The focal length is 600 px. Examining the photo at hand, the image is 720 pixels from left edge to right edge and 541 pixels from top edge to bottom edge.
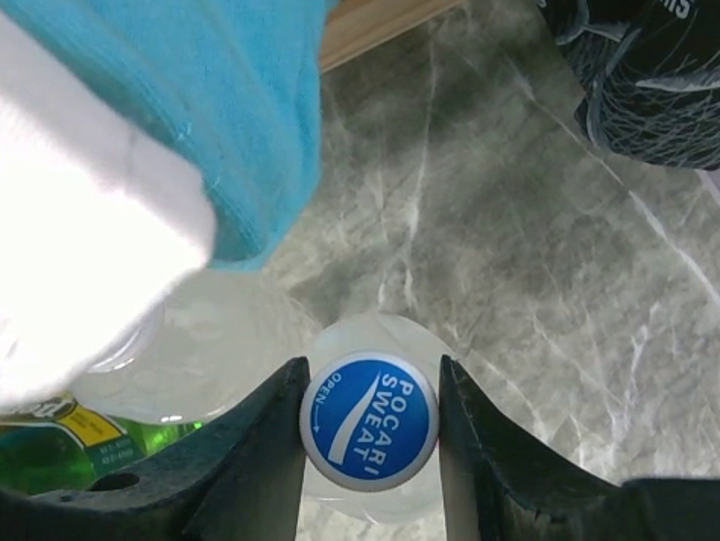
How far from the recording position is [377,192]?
1.154 ft

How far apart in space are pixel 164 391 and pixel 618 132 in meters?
0.171

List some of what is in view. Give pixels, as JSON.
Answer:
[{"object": "clear Pocari Sweat bottle", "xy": [369, 411]}]

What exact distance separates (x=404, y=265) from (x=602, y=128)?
0.152 m

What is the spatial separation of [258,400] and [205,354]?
0.216ft

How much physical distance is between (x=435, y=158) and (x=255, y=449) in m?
0.285

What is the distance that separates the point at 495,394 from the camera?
0.322m

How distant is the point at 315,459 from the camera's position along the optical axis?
0.116 meters

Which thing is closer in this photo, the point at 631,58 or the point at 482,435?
the point at 482,435

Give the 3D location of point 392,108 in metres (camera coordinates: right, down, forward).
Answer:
(0.020, -0.096, 0.361)

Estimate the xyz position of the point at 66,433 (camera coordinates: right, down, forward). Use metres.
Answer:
(-0.103, 0.058, 0.212)

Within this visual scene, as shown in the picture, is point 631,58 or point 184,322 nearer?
point 184,322

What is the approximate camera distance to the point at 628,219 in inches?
13.20

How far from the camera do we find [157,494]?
0.070m

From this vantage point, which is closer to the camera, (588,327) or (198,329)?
(198,329)

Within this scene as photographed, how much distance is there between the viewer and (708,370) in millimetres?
314

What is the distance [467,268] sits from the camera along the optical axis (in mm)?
338

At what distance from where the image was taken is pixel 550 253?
1.100 feet
